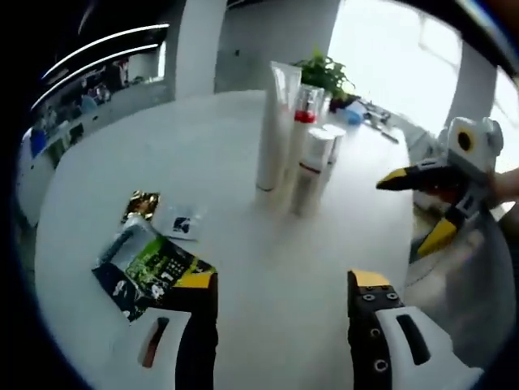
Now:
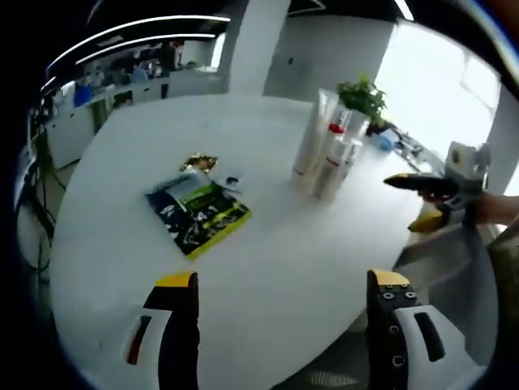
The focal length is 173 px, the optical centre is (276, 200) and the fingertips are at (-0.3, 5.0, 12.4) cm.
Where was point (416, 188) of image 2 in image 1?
[418, 185]
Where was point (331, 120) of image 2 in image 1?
[296, 107]
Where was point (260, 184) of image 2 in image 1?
[220, 217]
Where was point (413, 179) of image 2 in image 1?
[413, 174]
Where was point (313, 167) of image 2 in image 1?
[283, 174]
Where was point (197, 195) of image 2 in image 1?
[144, 259]
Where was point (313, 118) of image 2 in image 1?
[269, 109]
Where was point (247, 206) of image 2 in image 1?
[208, 262]
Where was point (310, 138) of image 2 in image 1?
[271, 138]
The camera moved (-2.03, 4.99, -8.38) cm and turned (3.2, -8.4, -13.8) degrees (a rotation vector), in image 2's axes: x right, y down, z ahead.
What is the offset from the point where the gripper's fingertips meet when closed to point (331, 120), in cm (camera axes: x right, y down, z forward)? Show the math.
In image 1: (296, 107)
Lens distortion: too large to triangulate
Depth ~ 27.8 cm
Right of the camera ~ 10.0 cm
Down from the camera ~ -14.4 cm
Offset = (right, down, depth) - fingertips = (10.0, -14.4, 27.8) - (-0.3, 5.0, 12.4) = (10.3, -19.4, 15.4) cm
Between the fingers? no
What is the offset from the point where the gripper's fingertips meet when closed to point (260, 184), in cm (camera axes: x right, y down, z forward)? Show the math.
In image 1: (220, 217)
Lens distortion: small
With the camera's turn undone = (220, 217) rotated by (-3.2, 8.4, 13.8) degrees = (243, 215)
Shift in y = 215 - 184 = 31 px
Pixels from centre = 215 - 200 = 15 px
Depth = (focal length * move down - pixels from centre * move ahead) / shift = (173 * 4.99 - 15 * (-8.38)) / 31 = (863.27 - (-125.7)) / 31 = 988.97 / 31 = 31.9 cm
Right of the camera ~ -2.9 cm
Down from the camera ~ -2.8 cm
Offset = (right, down, depth) - fingertips = (-2.9, -2.8, 31.9) - (-0.3, 5.0, 12.4) = (-2.6, -7.8, 19.5) cm
Between the fingers? no
